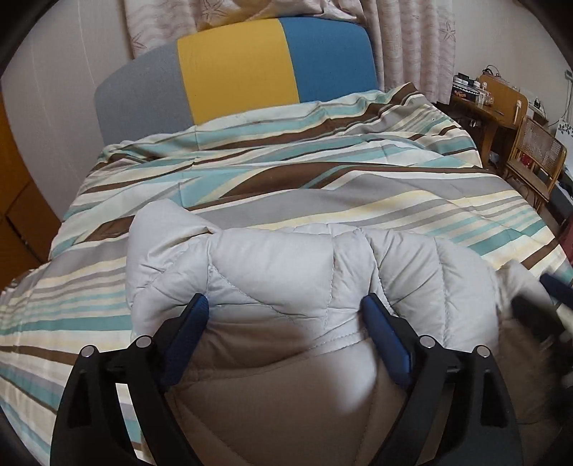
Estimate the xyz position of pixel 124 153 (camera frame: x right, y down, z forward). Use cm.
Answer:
(-53.9, -28.7, 54.5)

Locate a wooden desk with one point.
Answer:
[494, 107]

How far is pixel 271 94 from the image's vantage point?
637 millimetres

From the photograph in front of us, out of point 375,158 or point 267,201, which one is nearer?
point 267,201

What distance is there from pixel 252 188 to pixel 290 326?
0.233 meters

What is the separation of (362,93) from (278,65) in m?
0.339

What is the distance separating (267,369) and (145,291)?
0.071m

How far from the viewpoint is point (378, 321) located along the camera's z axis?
0.281 feet

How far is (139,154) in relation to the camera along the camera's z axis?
1.855 ft

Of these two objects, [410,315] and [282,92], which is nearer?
[410,315]

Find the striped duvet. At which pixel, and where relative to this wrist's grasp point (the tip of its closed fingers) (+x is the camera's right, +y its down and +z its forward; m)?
(322,171), offset (0.046, -0.124, 0.147)

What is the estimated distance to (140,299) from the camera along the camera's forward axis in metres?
0.092

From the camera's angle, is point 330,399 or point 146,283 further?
point 146,283

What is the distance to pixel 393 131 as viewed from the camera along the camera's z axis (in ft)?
1.871

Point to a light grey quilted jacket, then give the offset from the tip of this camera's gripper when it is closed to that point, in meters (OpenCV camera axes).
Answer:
(287, 265), offset (0.000, -0.024, -0.034)

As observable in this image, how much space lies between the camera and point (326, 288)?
0.098m

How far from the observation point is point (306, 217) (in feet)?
0.804

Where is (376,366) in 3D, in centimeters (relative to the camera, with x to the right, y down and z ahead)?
(3.8, 5.4, 7.9)

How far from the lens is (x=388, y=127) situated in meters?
0.585

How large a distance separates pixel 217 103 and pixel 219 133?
125 millimetres
